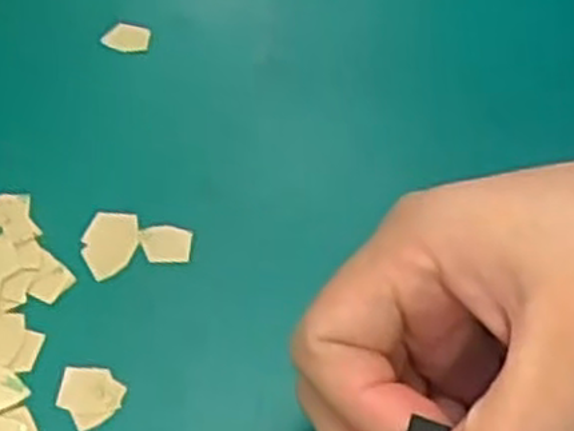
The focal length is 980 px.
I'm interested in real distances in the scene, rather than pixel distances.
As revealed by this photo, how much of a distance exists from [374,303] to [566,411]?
50mm

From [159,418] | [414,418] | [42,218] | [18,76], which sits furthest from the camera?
[42,218]

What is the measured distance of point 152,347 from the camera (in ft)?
0.966

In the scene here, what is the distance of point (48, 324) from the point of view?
0.962 ft

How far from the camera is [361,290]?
0.236 m

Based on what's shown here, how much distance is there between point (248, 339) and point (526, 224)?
0.351 ft

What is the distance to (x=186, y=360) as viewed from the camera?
29.5 cm

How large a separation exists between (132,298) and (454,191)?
0.114 metres

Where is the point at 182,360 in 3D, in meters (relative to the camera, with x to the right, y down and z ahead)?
(-0.031, 0.043, 0.294)

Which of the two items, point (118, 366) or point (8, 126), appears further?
point (8, 126)

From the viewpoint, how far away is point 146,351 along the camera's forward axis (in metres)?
0.293

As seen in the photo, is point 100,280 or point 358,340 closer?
point 358,340

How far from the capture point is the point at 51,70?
48.8 cm

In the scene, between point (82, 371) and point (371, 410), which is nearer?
point (371, 410)

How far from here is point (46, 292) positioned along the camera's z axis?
298 millimetres

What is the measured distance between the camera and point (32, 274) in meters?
0.301

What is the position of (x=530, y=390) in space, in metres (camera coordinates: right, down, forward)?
(0.051, 0.037, 0.210)

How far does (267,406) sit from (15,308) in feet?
0.266

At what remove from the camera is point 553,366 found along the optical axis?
0.688 ft

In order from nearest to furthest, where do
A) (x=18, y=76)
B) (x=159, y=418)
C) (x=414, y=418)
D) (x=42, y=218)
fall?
(x=414, y=418) → (x=159, y=418) → (x=18, y=76) → (x=42, y=218)

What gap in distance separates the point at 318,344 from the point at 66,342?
0.091 meters

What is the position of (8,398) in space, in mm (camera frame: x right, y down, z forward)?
(-79, 52, 276)
